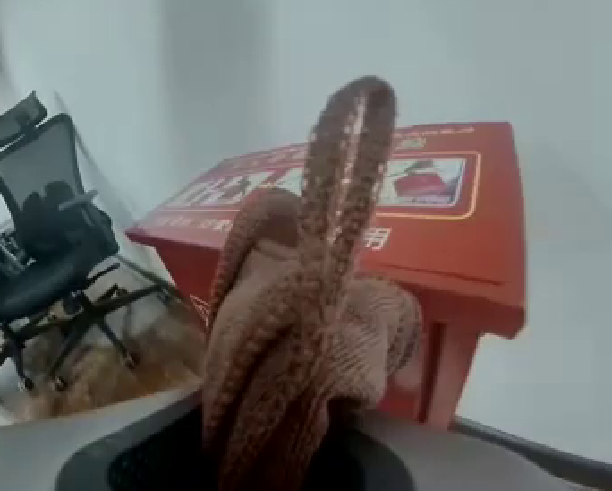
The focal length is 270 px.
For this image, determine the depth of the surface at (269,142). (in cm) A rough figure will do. 34
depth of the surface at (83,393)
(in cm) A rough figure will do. 67
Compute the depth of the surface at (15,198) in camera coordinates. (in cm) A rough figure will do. 72
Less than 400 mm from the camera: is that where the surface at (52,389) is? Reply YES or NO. NO
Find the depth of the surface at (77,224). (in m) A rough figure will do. 0.83
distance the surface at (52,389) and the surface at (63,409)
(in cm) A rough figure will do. 15
